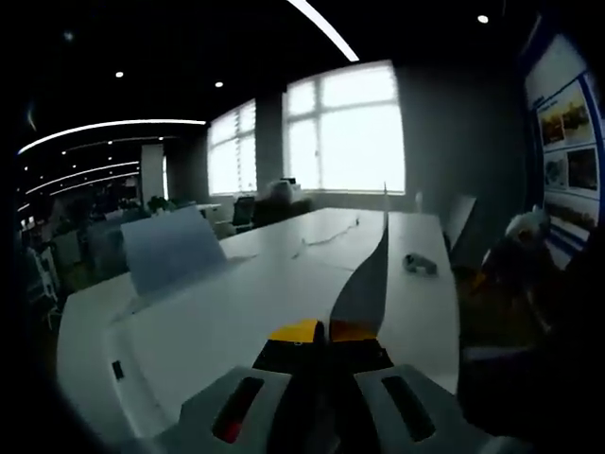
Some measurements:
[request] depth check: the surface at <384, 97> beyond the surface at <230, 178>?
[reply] nope
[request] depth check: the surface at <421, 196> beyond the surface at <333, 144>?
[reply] nope
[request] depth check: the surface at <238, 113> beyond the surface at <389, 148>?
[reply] yep
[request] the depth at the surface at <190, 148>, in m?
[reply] About 4.12 m from the camera.
